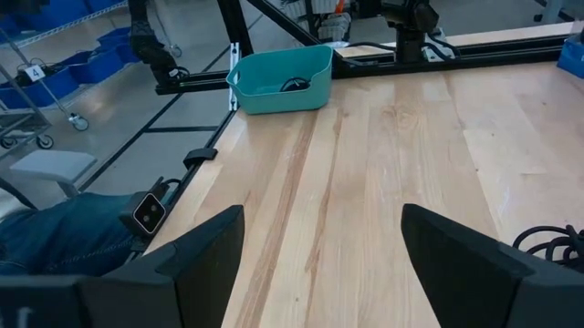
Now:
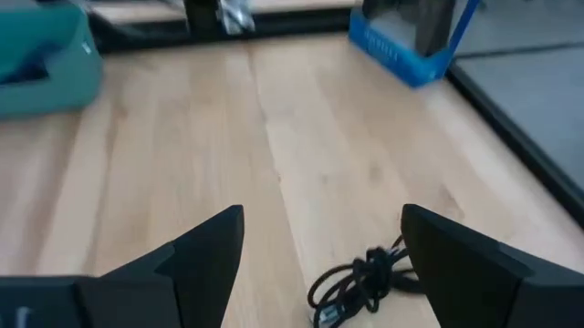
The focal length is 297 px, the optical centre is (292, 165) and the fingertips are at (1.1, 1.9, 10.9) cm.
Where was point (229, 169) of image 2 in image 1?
[430, 159]
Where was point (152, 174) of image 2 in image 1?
[368, 155]
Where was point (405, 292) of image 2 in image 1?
out of view
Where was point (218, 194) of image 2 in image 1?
[421, 176]
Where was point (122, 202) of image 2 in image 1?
[346, 170]
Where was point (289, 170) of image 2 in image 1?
[487, 165]
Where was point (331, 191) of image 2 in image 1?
[532, 185]
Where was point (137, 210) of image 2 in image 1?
[356, 177]
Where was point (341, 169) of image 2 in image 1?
[544, 169]
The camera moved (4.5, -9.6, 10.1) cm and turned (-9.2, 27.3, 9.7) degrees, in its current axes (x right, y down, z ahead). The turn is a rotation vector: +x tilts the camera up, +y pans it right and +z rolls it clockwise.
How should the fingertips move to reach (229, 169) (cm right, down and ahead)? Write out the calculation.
Same point in image 1: (430, 159)
Lens distortion: small
Corrected for the turn = (430, 159) rotated by (9.2, -27.3, -9.7) degrees = (274, 103)
Shift in y = 103 − 169 = -66 px
Pixels from centre = 103 − 165 = -62 px
Depth = (focal length × move down − pixels from centre × move ahead) ÷ shift = (297 × (-9.6) − (-62) × 10.1) ÷ (-66) = (-2851.2 − (-626.2)) ÷ (-66) = -2225 ÷ (-66) = 33.7 cm
Right of the camera = (x − centre x) × depth ÷ focal length = (229 − 292) × 33.7 ÷ 297 = -7.1 cm
Down from the camera = (y − centre y) × depth ÷ focal length = (169 − 165) × 33.7 ÷ 297 = 0.5 cm
From the fingertips = (right, down, depth) − fingertips = (-7.1, 0.5, 33.7) − (1.1, 1.9, 10.9) = (-8.2, -1.4, 22.8) cm
Between the fingers? no
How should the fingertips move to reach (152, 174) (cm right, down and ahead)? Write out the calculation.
Same point in image 1: (368, 155)
Lens distortion: small
Corrected for the turn = (368, 155) rotated by (9.2, -27.3, -9.7) degrees = (217, 105)
Shift in y = 105 − 174 = -69 px
Pixels from centre = 105 − 165 = -60 px
Depth = (focal length × move down − pixels from centre × move ahead) ÷ shift = (297 × (-9.6) − (-60) × 10.1) ÷ (-69) = (-2851.2 − (-606)) ÷ (-69) = -2245.2 ÷ (-69) = 32.5 cm
Right of the camera = (x − centre x) × depth ÷ focal length = (152 − 292) × 32.5 ÷ 297 = -15.3 cm
Down from the camera = (y − centre y) × depth ÷ focal length = (174 − 165) × 32.5 ÷ 297 = 1.0 cm
From the fingertips = (right, down, depth) − fingertips = (-15.3, 1.0, 32.5) − (1.1, 1.9, 10.9) = (-16.4, -0.9, 21.6) cm
Between the fingers? no
